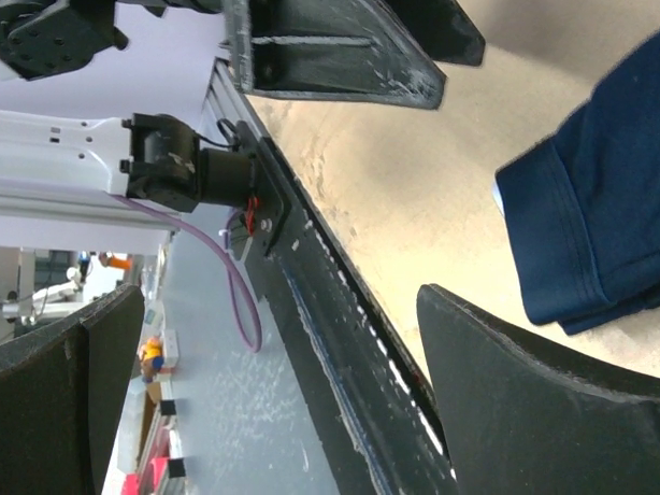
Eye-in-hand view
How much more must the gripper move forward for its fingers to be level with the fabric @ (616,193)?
41 mm
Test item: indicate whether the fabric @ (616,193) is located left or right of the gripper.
right
